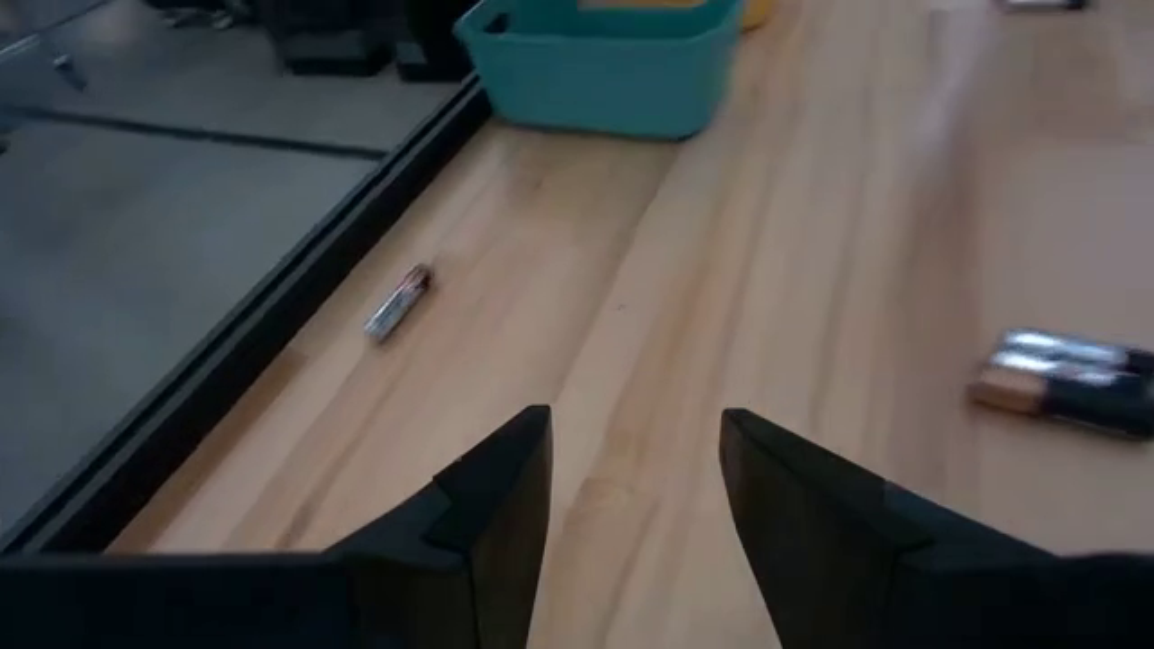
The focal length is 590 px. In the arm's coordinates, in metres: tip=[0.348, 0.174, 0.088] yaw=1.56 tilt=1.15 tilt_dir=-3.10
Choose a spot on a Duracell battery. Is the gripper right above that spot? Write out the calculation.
Duracell battery: at (1100, 397)
Spot straight below the gripper: (657, 608)
Gap right in the picture ~ 0.144 m
Gap up in the picture ~ 0.050 m
Picture right, in the arm's axes = (cos(yaw), sin(yaw)) = (cos(1.56), sin(1.56)) = (0.011, 1.000)
Picture up, in the arm's axes = (-sin(yaw), cos(yaw)) = (-1.000, 0.011)
Move = gap right * picture right + gap up * picture up = 0.144 * (0.011, 1.000) + 0.050 * (-1.000, 0.011) = (-0.048, 0.145) m
New position = tip + move = (0.348, 0.174) + (-0.048, 0.145) = (0.300, 0.319) m
Distance to move = sqrt((-0.048)**2 + 0.145**2) = 0.153 m
Lined up (within 0.02 m)? 0.153 >= 0.02, so no
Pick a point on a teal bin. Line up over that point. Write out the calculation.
Teal bin: at (615, 71)
Spot straight below the gripper: (657, 608)
Gap right in the picture ~ 0.005 m, ignoring height (the point only appears left of the landing spot because of the viewpoint)
Gap up in the picture ~ 0.245 m
Picture right, in the arm's axes = (cos(yaw), sin(yaw)) = (cos(1.56), sin(1.56)) = (0.011, 1.000)
Picture up, in the arm's axes = (-sin(yaw), cos(yaw)) = (-1.000, 0.011)
Move = gap right * picture right + gap up * picture up = 0.005 * (0.011, 1.000) + 0.245 * (-1.000, 0.011) = (-0.245, 0.008) m
New position = tip + move = (0.348, 0.174) + (-0.245, 0.008) = (0.103, 0.182) m
Distance to move = sqrt((-0.245)**2 + 0.008**2) = 0.245 m
Lined up before the move (within 0.02 m)? 0.245 >= 0.02, so no
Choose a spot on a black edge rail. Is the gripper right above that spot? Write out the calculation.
Black edge rail: at (94, 502)
Spot straight below the gripper: (657, 608)
Gap right in the picture ~ -0.192 m
Gap up in the picture ~ 0.039 m
Picture right, in the arm's axes = (cos(yaw), sin(yaw)) = (cos(1.56), sin(1.56)) = (0.011, 1.000)
Picture up, in the arm's axes = (-sin(yaw), cos(yaw)) = (-1.000, 0.011)
Move = gap right * picture right + gap up * picture up = -0.192 * (0.011, 1.000) + 0.039 * (-1.000, 0.011) = (-0.041, -0.192) m
New position = tip + move = (0.348, 0.174) + (-0.041, -0.192) = (0.307, -0.018) m
Distance to move = sqrt((-0.041)**2 + (-0.192)**2) = 0.196 m
Lined up (within 0.02 m)? 0.196 >= 0.02, so no
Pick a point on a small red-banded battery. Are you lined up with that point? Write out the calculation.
Small red-banded battery: at (393, 309)
Spot straight below the gripper: (657, 608)
Gap right in the picture ~ -0.103 m
Gap up in the picture ~ 0.128 m
Picture right, in the arm's axes = (cos(yaw), sin(yaw)) = (cos(1.56), sin(1.56)) = (0.011, 1.000)
Picture up, in the arm's axes = (-sin(yaw), cos(yaw)) = (-1.000, 0.011)
Move = gap right * picture right + gap up * picture up = -0.103 * (0.011, 1.000) + 0.128 * (-1.000, 0.011) = (-0.129, -0.102) m
New position = tip + move = (0.348, 0.174) + (-0.129, -0.102) = (0.219, 0.072) m
Distance to move = sqrt((-0.129)**2 + (-0.102)**2) = 0.164 m
Lined up (within 0.02 m)? 0.164 >= 0.02, so no
